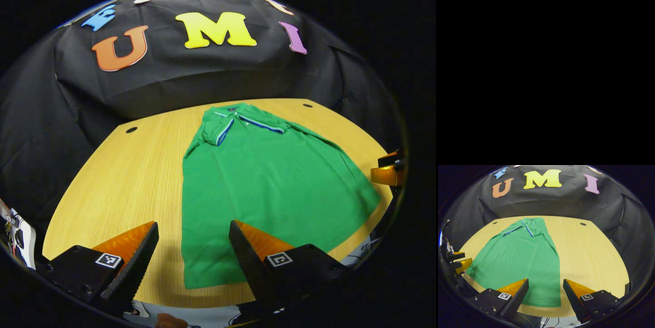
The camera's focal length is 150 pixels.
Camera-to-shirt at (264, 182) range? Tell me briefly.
Somewhere near 23.1 centimeters.
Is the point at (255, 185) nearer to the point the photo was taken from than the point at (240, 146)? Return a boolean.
true
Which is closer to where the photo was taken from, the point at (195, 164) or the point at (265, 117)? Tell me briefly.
The point at (195, 164), I think.
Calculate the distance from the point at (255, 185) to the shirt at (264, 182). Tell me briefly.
Just about 1.7 centimeters.
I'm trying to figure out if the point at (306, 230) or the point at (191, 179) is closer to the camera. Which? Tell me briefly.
Pretty sure it's the point at (306, 230).
